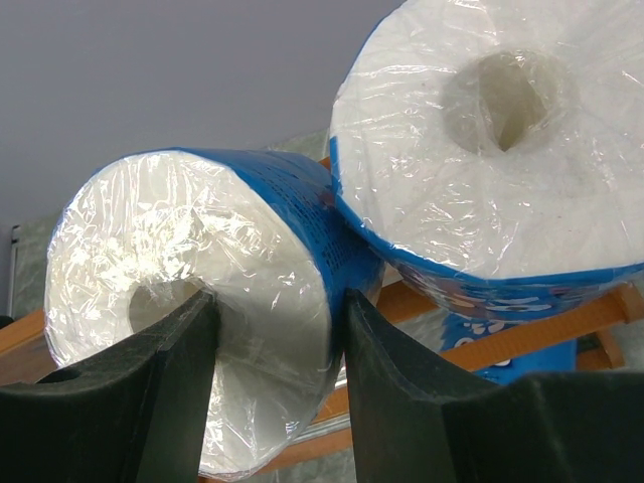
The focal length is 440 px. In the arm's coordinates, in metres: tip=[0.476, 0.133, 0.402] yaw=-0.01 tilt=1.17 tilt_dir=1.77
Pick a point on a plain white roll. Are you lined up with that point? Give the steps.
Plain white roll: at (184, 221)
Going straight down, the gripper lands at: (280, 294)
Error right in the image ≈ -0.016 m
Error up in the image ≈ 0.020 m
Image right, in the arm's axes = (cos(yaw), sin(yaw)) = (cos(-0.01), sin(-0.01)) = (1.000, -0.010)
Image up, in the arm's axes = (-sin(yaw), cos(yaw)) = (0.010, 1.000)
Move = error right × image right + error up × image up = -0.016 × (1.000, -0.010) + 0.020 × (0.010, 1.000) = (-0.016, 0.020) m
New position = tip + move = (0.476, 0.133) + (-0.016, 0.020) = (0.460, 0.153) m
Length of the move = √((-0.016)² + 0.020²) = 0.026 m
Lined up (within 0.02 m)? 0.026 ≥ 0.02, so no
